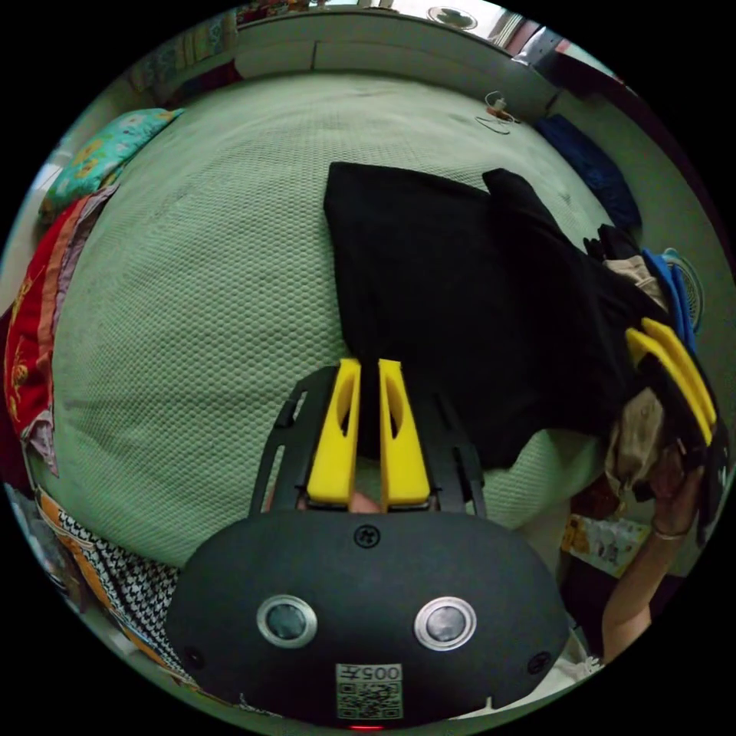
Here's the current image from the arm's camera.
What distance is the spot at pixel [248, 222] from the camera at?
(A) 8.6cm
(B) 5.1cm
(C) 14.6cm
(D) 3.0cm
=> (C)
